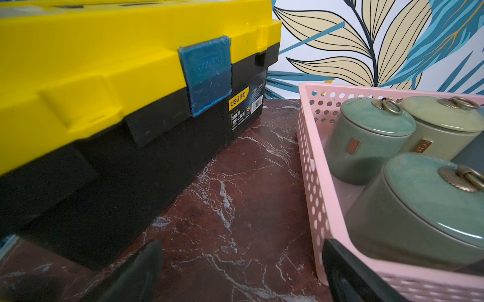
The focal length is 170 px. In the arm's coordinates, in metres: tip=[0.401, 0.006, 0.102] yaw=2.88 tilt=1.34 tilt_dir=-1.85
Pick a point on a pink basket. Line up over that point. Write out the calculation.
Pink basket: pixel (424, 284)
Going straight down, the gripper lands at: (238, 291)
Offset right in the image ≈ 0.115 m
Offset up in the image ≈ -0.012 m (measured parallel to the ground, though from here the point appears above the landing spot)
Image right, in the arm's axes = (cos(yaw), sin(yaw)) = (cos(2.88), sin(2.88)) = (-0.966, 0.259)
Image up, in the arm's axes = (-sin(yaw), cos(yaw)) = (-0.259, -0.966)
Move = offset right · image right + offset up · image up = 0.115 · (-0.966, 0.259) + (-0.012) · (-0.259, -0.966) = (-0.108, 0.041) m
Target = tip + move = (0.401, 0.006) + (-0.108, 0.041) = (0.293, 0.047) m
Distance to move = √((-0.108)² + 0.041²) = 0.116 m
Lined up before moving (within 0.02 m)? 0.116 ≥ 0.02, so no
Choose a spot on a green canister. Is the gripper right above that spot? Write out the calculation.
Green canister: pixel (373, 127)
Going straight down, the gripper lands at: (238, 291)
Offset right in the image ≈ 0.148 m
Offset up in the image ≈ 0.117 m
Image right, in the arm's axes = (cos(yaw), sin(yaw)) = (cos(2.88), sin(2.88)) = (-0.966, 0.259)
Image up, in the arm's axes = (-sin(yaw), cos(yaw)) = (-0.259, -0.966)
Move = offset right · image right + offset up · image up = 0.148 · (-0.966, 0.259) + 0.117 · (-0.259, -0.966) = (-0.173, -0.075) m
Target = tip + move = (0.401, 0.006) + (-0.173, -0.075) = (0.228, -0.069) m
Distance to move = √((-0.173)² + (-0.075)²) = 0.189 m
Lined up (within 0.02 m)? 0.189 ≥ 0.02, so no
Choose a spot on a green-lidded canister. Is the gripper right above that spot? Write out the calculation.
Green-lidded canister: pixel (414, 220)
Going straight down, the gripper lands at: (238, 291)
Offset right in the image ≈ 0.124 m
Offset up in the image ≈ 0.021 m
Image right, in the arm's axes = (cos(yaw), sin(yaw)) = (cos(2.88), sin(2.88)) = (-0.966, 0.259)
Image up, in the arm's axes = (-sin(yaw), cos(yaw)) = (-0.259, -0.966)
Move = offset right · image right + offset up · image up = 0.124 · (-0.966, 0.259) + 0.021 · (-0.259, -0.966) = (-0.125, 0.012) m
Target = tip + move = (0.401, 0.006) + (-0.125, 0.012) = (0.276, 0.018) m
Distance to move = √((-0.125)² + 0.012²) = 0.126 m
Lined up (within 0.02 m)? 0.126 ≥ 0.02, so no
